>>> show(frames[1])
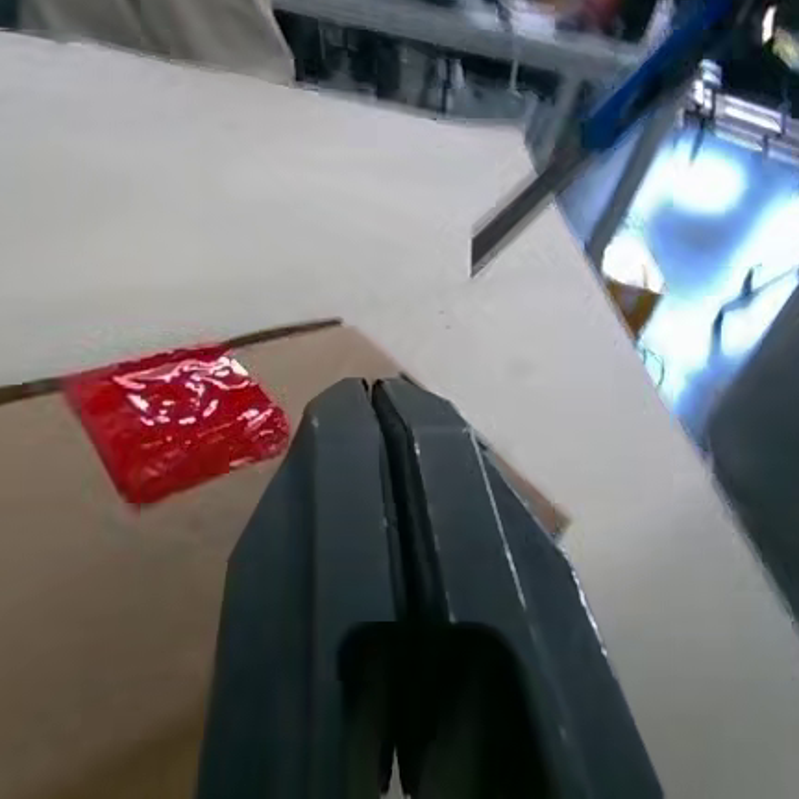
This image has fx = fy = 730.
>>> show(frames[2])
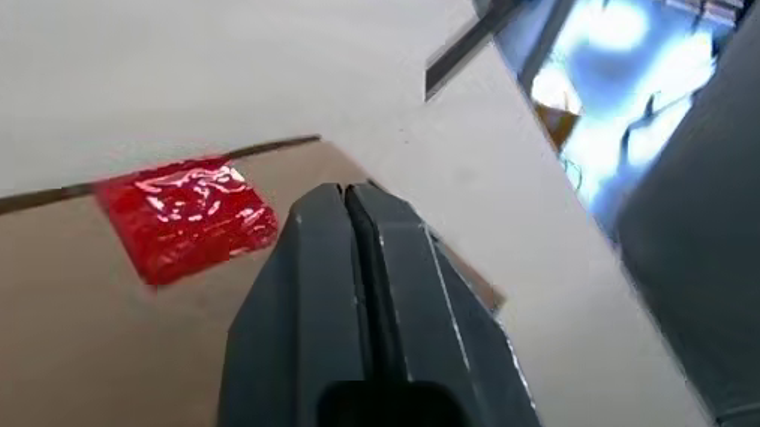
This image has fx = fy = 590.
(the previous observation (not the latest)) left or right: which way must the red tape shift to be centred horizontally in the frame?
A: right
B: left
A
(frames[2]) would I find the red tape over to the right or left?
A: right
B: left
B
